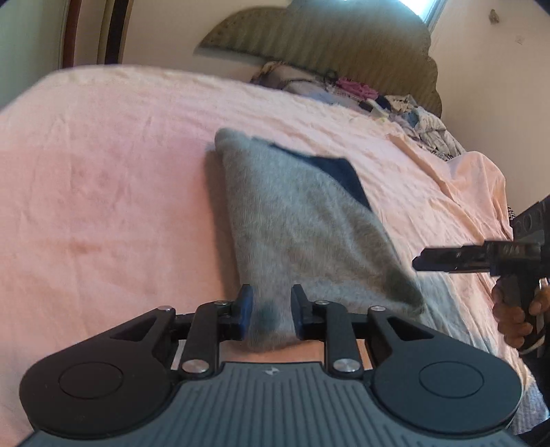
Distance between the surface at (x=135, y=315) and the surface at (x=309, y=345) please
Report lengths in inches. Digits only. 5.3
Kindly provide the distance between the surface at (x=138, y=226) and the surface at (x=164, y=24). Report lengths in inches. Digits only. 52.3
Is it the case that the surface at (x=278, y=48) is closer to the camera than the surface at (x=138, y=226)? No
